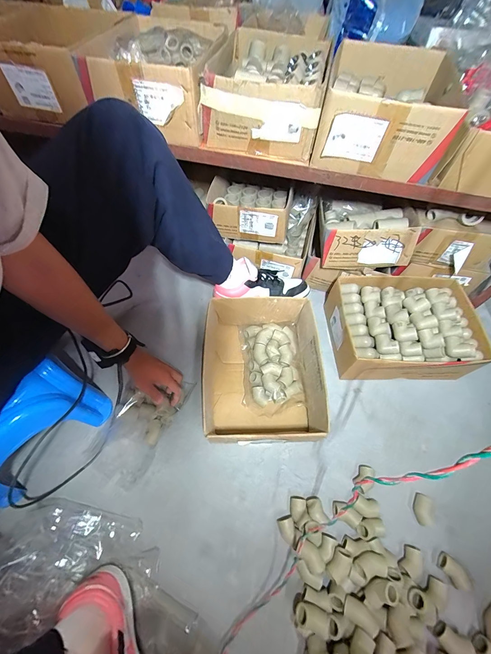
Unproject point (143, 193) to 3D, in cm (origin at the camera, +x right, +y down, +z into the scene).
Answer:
(-16.7, -21.8, 44.9)

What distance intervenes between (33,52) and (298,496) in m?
0.952

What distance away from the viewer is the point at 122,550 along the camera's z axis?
0.476 meters

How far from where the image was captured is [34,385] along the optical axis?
1.510 feet

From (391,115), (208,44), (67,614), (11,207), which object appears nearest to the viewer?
(11,207)

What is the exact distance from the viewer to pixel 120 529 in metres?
0.492

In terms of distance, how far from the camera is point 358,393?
2.123 feet

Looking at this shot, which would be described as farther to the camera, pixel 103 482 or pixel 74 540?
pixel 103 482

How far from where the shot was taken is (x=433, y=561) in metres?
0.482

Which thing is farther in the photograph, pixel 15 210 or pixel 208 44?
pixel 208 44

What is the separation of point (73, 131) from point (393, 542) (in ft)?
2.795

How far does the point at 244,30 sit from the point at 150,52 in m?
0.211

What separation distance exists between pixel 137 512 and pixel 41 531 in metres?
0.152

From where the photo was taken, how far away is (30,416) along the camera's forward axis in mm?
452

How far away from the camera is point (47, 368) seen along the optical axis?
0.477 metres

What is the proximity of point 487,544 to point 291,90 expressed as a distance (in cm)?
87.3

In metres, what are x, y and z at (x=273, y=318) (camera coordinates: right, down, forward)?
(0.069, -0.021, 0.680)

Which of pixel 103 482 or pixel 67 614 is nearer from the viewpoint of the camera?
pixel 67 614

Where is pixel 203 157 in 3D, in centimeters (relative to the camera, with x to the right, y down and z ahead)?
(-8.6, -35.0, 56.4)

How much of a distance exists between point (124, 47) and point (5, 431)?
769 millimetres

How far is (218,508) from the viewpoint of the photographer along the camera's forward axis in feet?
1.694

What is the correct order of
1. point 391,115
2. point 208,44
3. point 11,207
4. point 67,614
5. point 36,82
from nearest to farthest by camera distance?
point 11,207
point 67,614
point 391,115
point 36,82
point 208,44

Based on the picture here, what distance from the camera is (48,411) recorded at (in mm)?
470
